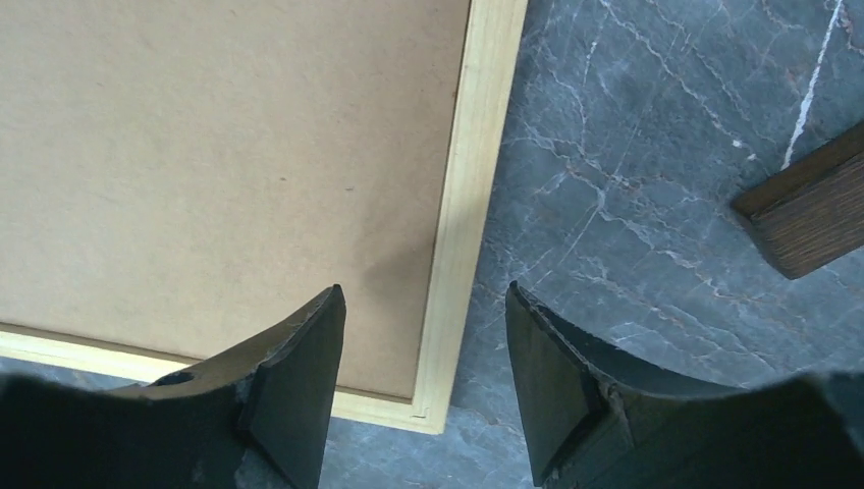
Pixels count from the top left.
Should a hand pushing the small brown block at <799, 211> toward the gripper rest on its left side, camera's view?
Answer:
no
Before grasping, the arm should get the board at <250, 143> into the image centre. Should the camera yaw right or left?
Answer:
left
